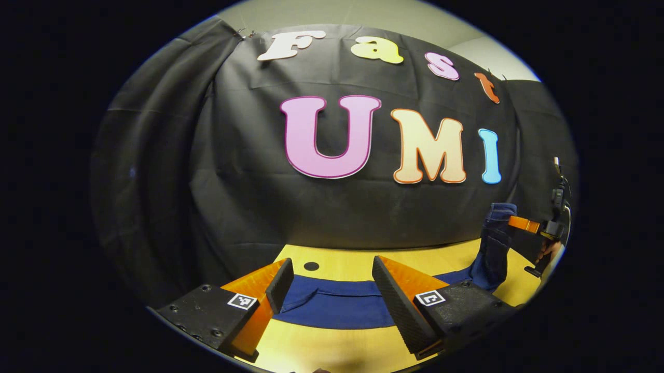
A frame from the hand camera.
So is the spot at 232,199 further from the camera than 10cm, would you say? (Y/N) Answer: Y
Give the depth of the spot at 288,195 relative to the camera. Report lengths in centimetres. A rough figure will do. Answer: 27cm
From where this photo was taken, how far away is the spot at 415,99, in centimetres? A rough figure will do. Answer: 22cm
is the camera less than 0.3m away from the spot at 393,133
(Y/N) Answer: Y
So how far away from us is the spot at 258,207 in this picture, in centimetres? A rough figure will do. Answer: 28cm
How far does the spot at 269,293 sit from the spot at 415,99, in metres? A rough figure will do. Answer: 0.34m
